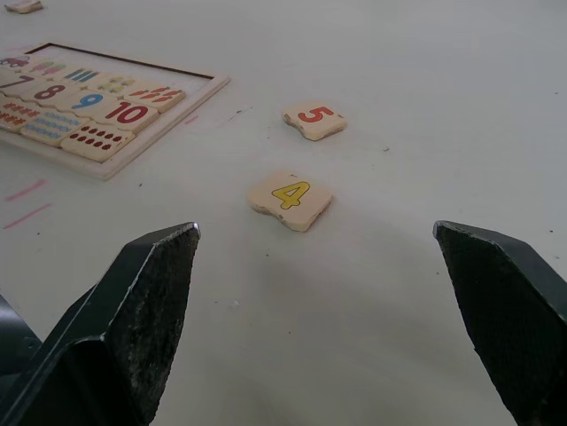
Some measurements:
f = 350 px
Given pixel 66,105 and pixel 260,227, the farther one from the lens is pixel 66,105.
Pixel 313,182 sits 172 mm from the camera.
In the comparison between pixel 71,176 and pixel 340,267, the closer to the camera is pixel 340,267.
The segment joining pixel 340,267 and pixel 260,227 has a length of 41 mm.
